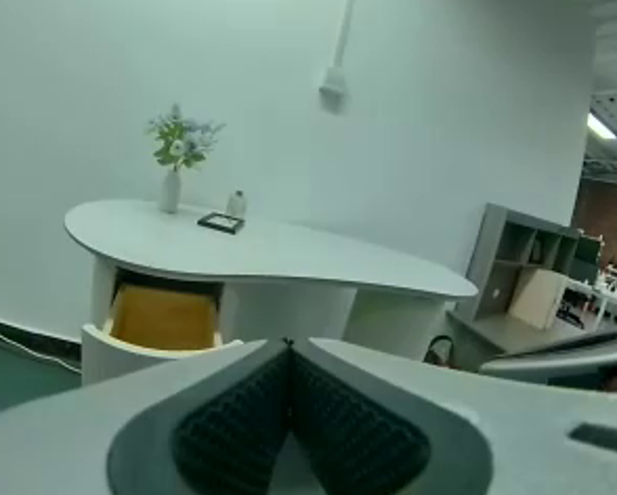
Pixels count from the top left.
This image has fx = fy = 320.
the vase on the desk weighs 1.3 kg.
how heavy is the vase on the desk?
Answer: the vase weighs 1.3 kg.
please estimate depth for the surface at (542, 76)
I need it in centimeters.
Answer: Looks like 144 cm.
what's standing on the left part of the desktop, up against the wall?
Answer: a white vase with flowers
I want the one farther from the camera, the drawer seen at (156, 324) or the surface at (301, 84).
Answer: The surface at (301, 84) sits farther back.
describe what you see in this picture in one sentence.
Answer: a gripper is in front of a white curved desk with an open drawer, a vase of flowers, a small bottle and a dark-framed item on top, with grey shelving off to the right.
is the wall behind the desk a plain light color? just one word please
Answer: yes
